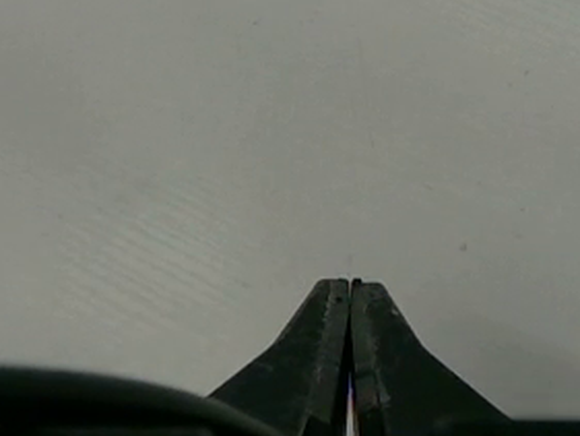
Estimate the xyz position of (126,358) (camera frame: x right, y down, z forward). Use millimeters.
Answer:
(-53, 46, 275)

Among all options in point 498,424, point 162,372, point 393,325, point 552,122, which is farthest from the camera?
point 552,122

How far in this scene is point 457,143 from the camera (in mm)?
292

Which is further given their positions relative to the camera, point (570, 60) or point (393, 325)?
point (570, 60)

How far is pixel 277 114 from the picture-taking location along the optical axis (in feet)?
0.99

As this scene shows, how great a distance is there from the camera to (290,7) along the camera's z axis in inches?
12.49

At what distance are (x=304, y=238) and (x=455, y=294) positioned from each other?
5.5 cm

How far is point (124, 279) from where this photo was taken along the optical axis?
0.28 metres

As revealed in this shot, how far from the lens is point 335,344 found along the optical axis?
112 mm

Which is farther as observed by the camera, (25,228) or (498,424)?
(25,228)

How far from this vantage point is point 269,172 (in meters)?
0.29

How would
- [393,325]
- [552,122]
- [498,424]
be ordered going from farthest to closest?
[552,122] > [393,325] > [498,424]

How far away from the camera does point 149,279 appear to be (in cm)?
28.4

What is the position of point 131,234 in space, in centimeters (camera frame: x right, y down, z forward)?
(-5.5, 0.6, 29.0)

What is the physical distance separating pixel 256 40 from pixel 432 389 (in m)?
0.24

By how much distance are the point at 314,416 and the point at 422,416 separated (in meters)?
0.01

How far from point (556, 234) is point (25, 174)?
19.1 centimetres

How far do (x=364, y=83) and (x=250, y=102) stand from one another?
0.04m

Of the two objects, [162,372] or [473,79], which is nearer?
[162,372]

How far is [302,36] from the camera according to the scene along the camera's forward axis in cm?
31.2

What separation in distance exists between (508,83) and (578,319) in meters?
0.09

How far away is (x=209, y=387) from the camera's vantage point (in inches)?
10.62

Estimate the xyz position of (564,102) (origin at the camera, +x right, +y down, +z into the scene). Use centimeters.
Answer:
(10.2, -4.3, 29.5)
